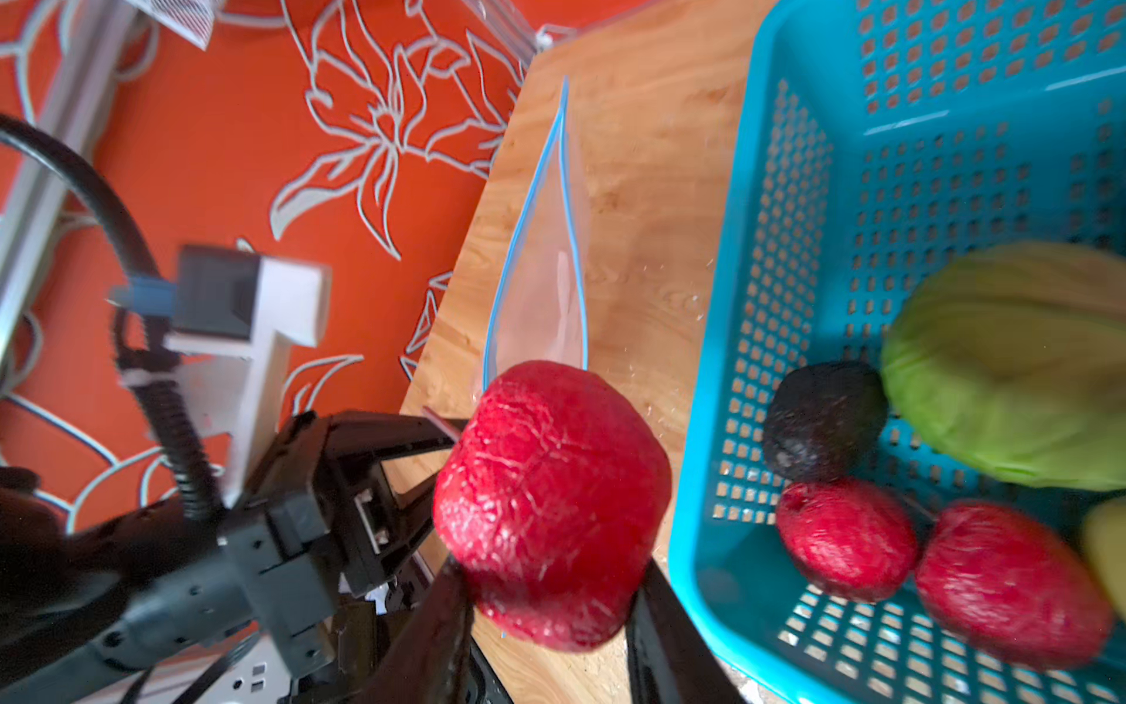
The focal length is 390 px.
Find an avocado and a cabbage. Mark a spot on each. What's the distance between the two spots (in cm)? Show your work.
Avocado: at (827, 416), depth ≈ 20.3 cm
Cabbage: at (1006, 335), depth ≈ 15.7 cm
Gap in the image plane ≈ 5.5 cm
Depth gap = 20.3 − 15.7 = 4.6 cm
Total distance = √(gap in the image plane² + depth gap²) = √(5.5² + 4.6²) = 7.2 cm
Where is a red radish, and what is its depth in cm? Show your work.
Pixel: (553, 492)
Edge pixels: (447, 463), (653, 542)
Size in the image = √((653 − 447)² + (542 − 463)²) = 221 px
Physical size ≈ 4.6 cm
Distance from the camera = focal length × physical size / size in the image = 390 × 4.6 / 221 = 8.1 cm
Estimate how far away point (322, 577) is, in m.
0.146
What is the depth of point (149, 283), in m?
0.140
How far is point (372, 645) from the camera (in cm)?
37.2
